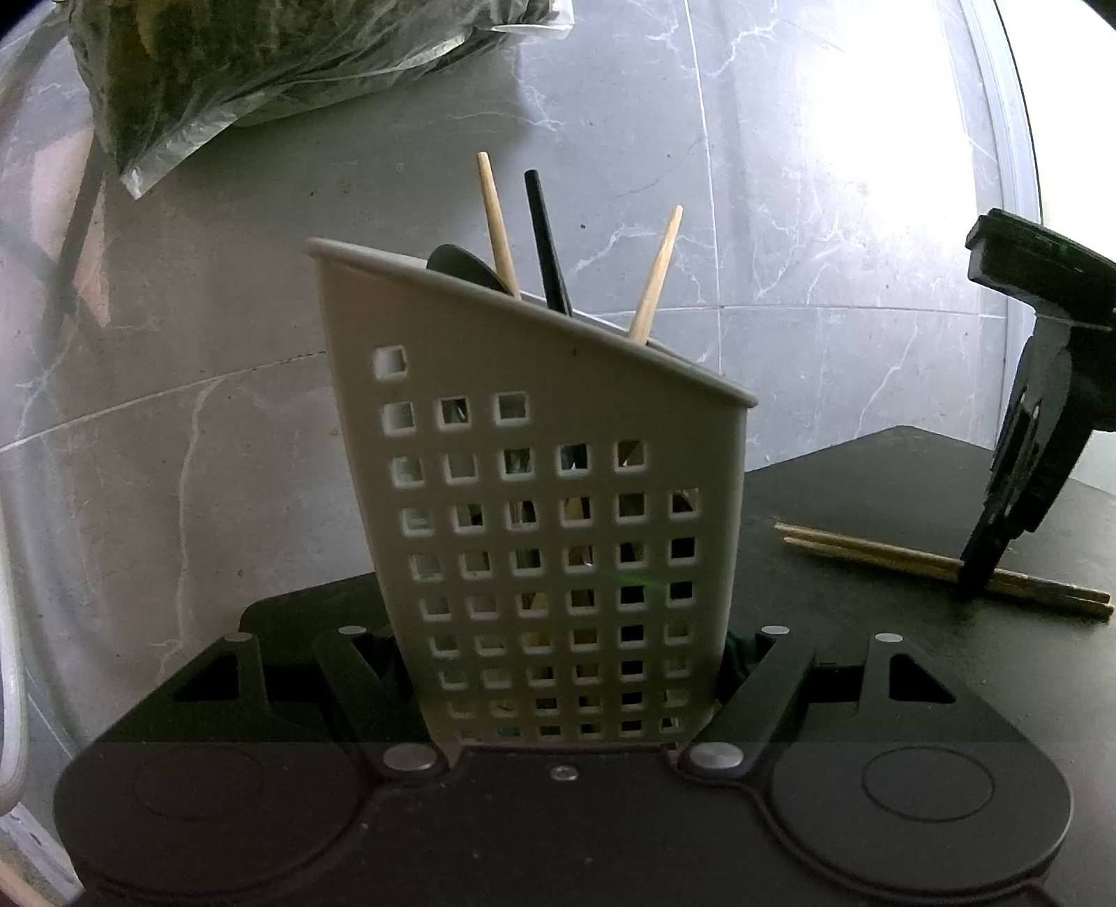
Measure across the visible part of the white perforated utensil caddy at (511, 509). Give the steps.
True size ≈ 6.9 cm
Opposite edges: (355, 491), (736, 537)
Size in the image = √((736 − 355)² + (537 − 491)²) = 384 px
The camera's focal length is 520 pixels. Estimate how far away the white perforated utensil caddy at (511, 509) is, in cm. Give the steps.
Depth = focal length × true size ÷ size in the image = 520 × 6.9 ÷ 384 = 9.3 cm
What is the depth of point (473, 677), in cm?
10.2
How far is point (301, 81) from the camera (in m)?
0.149
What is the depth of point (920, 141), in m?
0.436
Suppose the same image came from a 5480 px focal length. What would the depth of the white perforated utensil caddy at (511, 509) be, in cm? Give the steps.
Depth = focal length × true size ÷ size in the image = 5480 × 6.9 ÷ 384 = 98.5 cm
